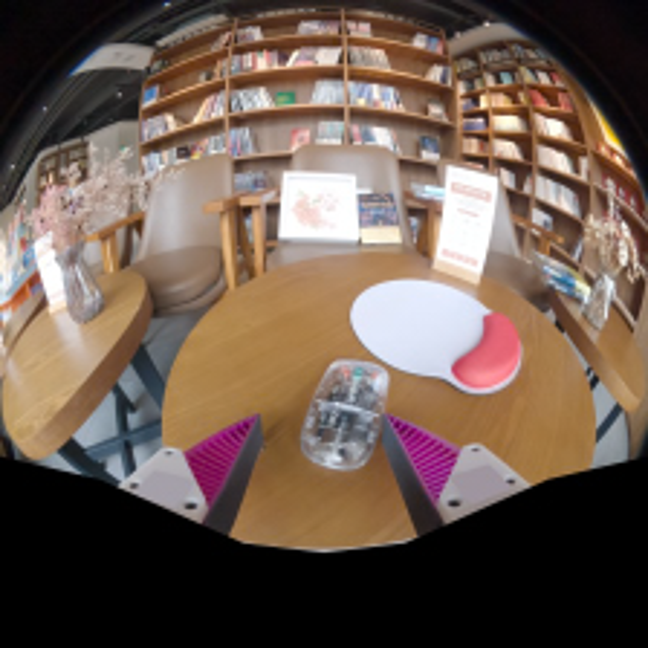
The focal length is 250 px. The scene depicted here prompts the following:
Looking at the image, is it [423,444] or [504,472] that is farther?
[423,444]

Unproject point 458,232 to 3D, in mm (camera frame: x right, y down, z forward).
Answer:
(262, -175, 421)

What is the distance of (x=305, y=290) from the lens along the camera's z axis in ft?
1.302

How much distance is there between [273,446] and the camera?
0.187 m

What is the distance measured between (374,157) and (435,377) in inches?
39.62

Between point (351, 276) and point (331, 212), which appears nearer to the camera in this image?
point (351, 276)

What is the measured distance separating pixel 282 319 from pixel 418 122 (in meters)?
2.197

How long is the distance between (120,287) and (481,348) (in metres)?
0.681

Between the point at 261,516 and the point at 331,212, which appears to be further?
the point at 331,212

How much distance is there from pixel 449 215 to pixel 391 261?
0.158 m

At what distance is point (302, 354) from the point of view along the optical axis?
280 millimetres

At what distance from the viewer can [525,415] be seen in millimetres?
193

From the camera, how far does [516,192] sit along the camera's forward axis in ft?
6.599

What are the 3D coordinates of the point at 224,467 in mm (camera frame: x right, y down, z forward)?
(-45, 65, 94)

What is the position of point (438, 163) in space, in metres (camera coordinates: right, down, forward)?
(0.525, -0.732, 0.902)

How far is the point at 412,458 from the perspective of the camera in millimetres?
101

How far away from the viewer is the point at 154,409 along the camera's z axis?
0.763m

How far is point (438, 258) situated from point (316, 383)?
0.386 meters

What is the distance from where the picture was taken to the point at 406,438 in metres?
0.121

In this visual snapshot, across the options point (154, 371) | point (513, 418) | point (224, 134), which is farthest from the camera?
point (224, 134)

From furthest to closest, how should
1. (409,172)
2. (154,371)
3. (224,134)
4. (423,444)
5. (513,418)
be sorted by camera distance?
(409,172), (224,134), (154,371), (513,418), (423,444)

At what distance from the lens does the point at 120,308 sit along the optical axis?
14.01 inches

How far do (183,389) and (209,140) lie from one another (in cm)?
202.4
